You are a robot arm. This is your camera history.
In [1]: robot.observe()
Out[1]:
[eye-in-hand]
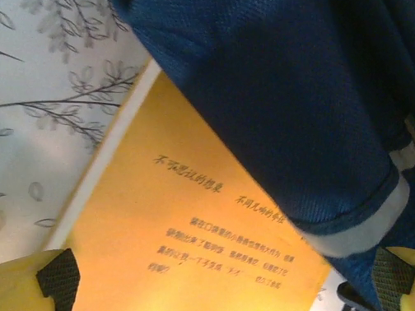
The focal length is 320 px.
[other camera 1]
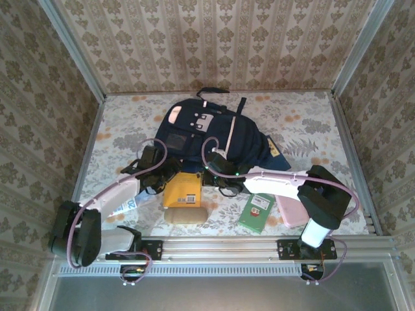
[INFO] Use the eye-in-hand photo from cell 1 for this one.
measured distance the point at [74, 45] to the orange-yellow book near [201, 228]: 8.0cm
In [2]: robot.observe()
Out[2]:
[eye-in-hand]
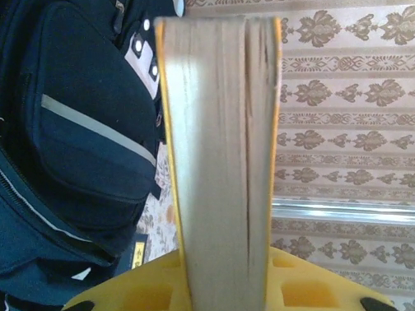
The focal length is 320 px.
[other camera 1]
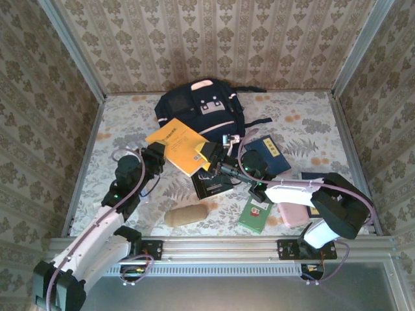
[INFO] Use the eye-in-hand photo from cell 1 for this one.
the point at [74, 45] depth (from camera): 10.5cm
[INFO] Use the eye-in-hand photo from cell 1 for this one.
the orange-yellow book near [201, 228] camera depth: 12.8cm
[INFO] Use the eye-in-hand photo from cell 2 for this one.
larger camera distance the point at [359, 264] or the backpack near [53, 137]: The point at [359, 264]
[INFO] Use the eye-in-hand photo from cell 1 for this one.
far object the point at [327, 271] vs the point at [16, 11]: The point at [327, 271]
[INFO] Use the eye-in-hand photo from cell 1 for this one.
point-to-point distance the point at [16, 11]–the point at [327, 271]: 18.4cm
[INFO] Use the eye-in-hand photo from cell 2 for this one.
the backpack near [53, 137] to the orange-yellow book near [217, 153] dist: 22.8cm
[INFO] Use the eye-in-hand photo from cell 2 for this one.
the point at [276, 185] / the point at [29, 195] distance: 76.9cm
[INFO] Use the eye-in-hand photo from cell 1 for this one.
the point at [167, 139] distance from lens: 11.2cm
